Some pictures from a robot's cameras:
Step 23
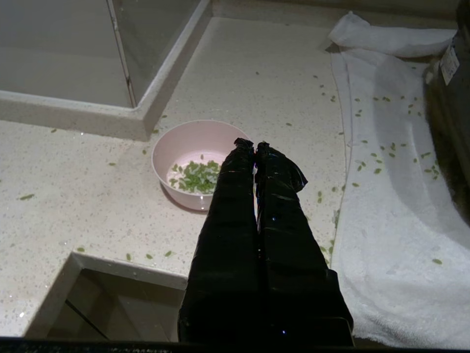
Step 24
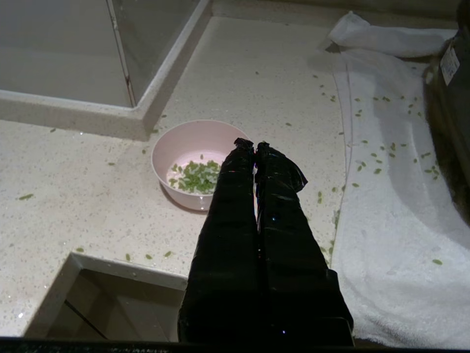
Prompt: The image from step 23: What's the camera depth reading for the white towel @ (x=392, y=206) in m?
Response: Approximately 0.379 meters.

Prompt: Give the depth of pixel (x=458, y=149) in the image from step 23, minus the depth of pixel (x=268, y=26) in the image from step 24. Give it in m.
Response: -0.285 meters.

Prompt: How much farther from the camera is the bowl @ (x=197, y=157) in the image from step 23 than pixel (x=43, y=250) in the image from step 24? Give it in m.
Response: 0.094 meters.

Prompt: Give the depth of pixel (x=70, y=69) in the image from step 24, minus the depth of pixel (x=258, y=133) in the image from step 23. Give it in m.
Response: -0.076 meters.

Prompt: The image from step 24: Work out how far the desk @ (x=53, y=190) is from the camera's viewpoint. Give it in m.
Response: Approximately 0.373 meters.

